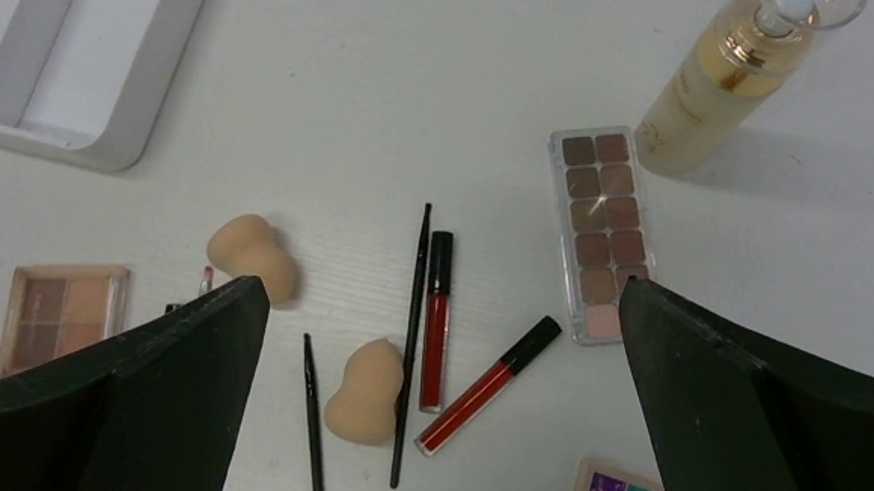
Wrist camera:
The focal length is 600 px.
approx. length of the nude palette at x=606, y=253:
13 cm.
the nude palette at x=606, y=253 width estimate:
5 cm.
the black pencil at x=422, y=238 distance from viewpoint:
36 cm.
